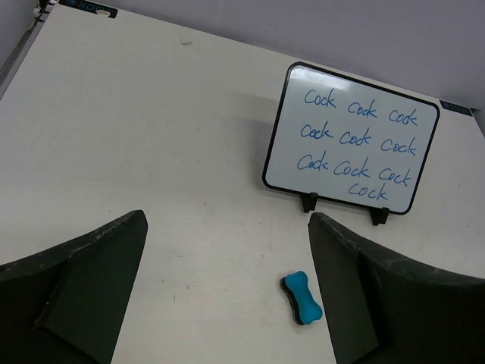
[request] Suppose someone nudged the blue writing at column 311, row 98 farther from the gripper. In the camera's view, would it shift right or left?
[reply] right
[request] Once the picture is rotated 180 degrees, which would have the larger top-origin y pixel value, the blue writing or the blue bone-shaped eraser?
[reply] the blue writing
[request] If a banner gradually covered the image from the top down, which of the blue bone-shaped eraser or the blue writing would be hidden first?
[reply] the blue writing
